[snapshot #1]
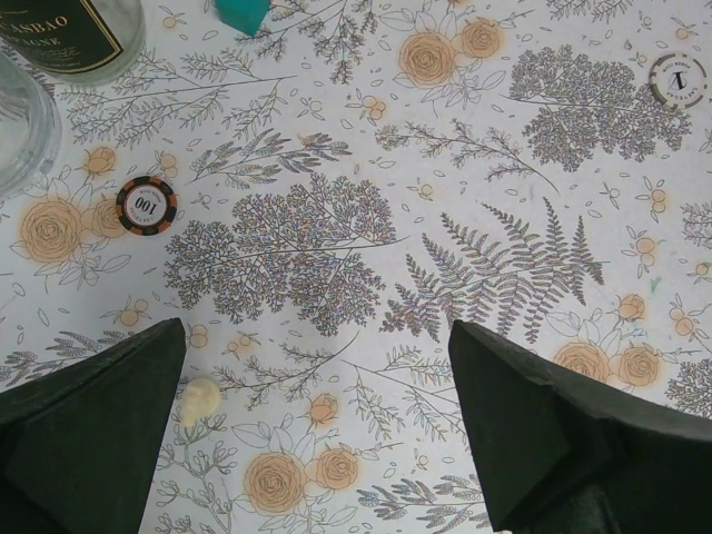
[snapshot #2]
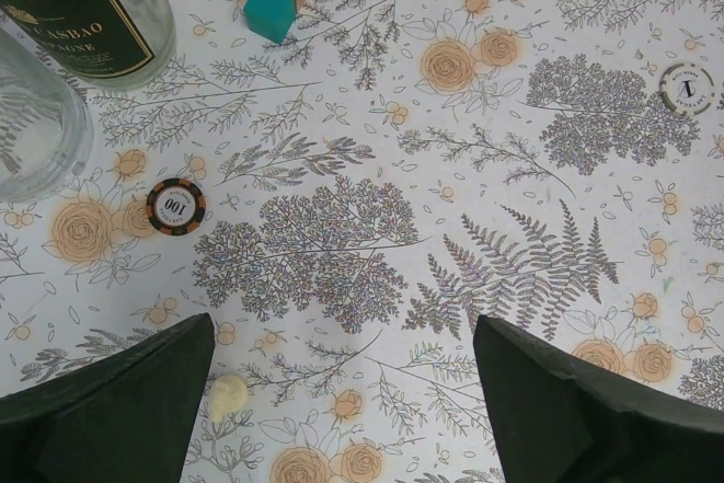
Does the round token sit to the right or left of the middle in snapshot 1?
left
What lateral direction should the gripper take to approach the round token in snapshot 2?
right
